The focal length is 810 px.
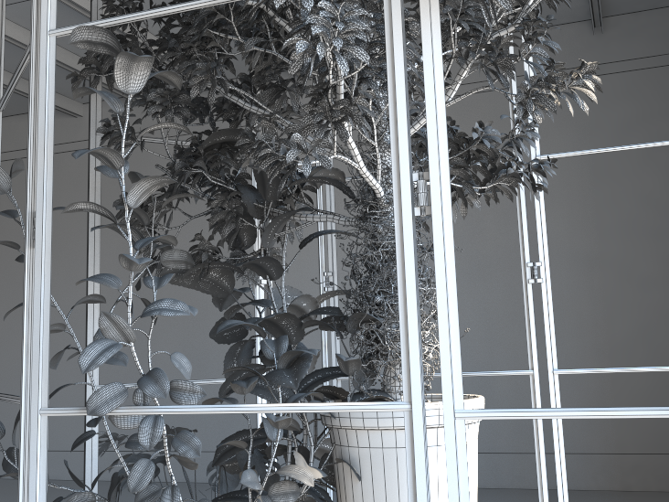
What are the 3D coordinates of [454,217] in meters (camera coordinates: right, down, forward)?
(0.53, -0.15, 3.60)

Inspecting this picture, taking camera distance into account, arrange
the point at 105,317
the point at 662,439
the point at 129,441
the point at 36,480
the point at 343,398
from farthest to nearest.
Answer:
the point at 662,439 > the point at 343,398 > the point at 129,441 > the point at 36,480 > the point at 105,317

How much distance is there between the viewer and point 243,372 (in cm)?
308

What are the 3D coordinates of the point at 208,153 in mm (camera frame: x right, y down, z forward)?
(-502, -391, 3225)

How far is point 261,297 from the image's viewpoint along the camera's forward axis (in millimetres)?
3857

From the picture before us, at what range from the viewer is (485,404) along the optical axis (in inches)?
300

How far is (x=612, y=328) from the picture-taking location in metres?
7.31

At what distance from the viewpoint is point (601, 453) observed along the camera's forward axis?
7235mm

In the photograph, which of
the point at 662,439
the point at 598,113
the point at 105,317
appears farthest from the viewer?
the point at 598,113

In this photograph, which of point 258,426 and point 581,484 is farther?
point 581,484

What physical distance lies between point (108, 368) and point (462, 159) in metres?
6.73

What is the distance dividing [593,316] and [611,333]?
211mm

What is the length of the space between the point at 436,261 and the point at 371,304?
2.92ft

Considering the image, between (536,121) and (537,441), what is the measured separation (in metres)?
2.18

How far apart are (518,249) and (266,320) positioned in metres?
5.11

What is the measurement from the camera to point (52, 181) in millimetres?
2372

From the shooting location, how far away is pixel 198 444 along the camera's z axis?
2343mm

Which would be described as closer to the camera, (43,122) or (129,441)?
(43,122)

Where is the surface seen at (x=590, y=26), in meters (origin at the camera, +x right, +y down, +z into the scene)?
(2.45, -2.15, 7.65)

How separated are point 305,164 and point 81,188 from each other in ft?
25.6

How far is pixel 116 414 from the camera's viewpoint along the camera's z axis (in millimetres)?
2209

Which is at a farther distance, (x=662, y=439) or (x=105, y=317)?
(x=662, y=439)

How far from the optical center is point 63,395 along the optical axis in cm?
927
